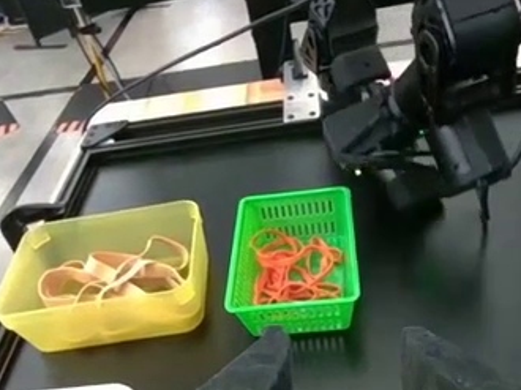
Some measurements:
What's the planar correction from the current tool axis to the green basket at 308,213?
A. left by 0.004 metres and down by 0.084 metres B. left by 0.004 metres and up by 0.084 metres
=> A. left by 0.004 metres and down by 0.084 metres
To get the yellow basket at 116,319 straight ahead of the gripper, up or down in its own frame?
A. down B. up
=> A. down
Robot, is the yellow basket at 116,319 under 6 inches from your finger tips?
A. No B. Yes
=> A. No
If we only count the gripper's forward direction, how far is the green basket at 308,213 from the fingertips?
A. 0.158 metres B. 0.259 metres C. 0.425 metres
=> C. 0.425 metres
